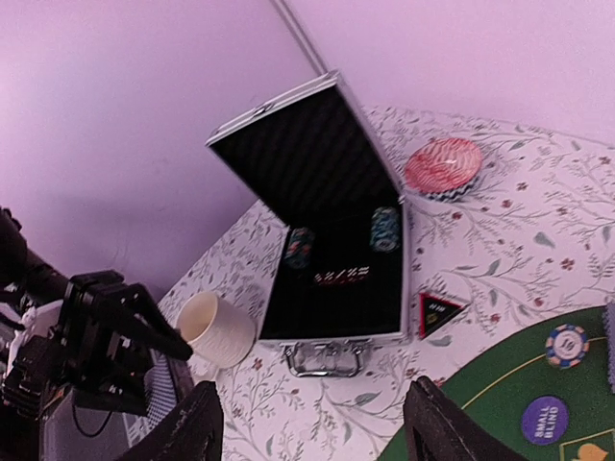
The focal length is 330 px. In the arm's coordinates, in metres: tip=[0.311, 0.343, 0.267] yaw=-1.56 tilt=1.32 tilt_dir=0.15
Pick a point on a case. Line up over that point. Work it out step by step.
Case: pixel (308, 153)
Where the gripper would land: (445, 455)
Error right in the picture ≈ -0.052 m
Error up in the picture ≈ 0.353 m
Picture right, in the arm's axes = (cos(yaw), sin(yaw)) = (cos(-1.56), sin(-1.56)) = (0.011, -1.000)
Picture up, in the arm's axes = (-sin(yaw), cos(yaw)) = (1.000, 0.011)
Move = error right * picture right + error up * picture up = -0.052 * (0.011, -1.000) + 0.353 * (1.000, 0.011) = (0.352, 0.056) m
Target = tip + move = (0.311, 0.343) + (0.352, 0.056) = (0.663, 0.399) m
Length of the move = sqrt(0.352^2 + 0.056^2) = 0.356 m
Lined up before moving (within 0.02 m)? 0.356 >= 0.02, so no
